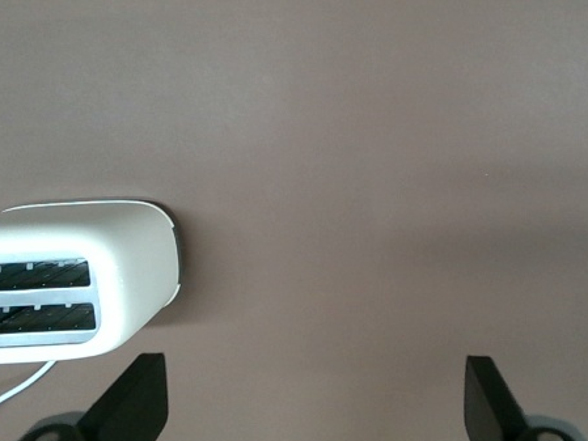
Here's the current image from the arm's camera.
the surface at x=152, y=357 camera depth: 15 cm
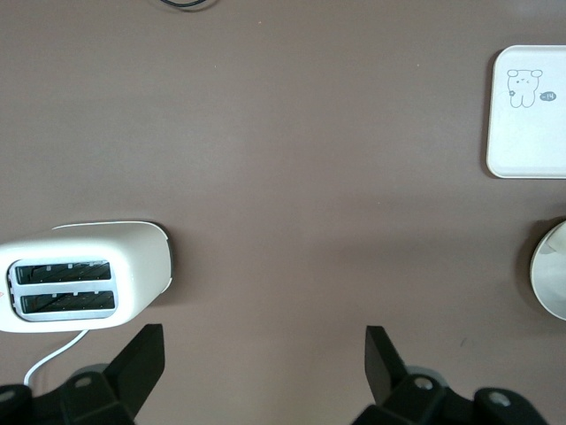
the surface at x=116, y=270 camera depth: 46 cm
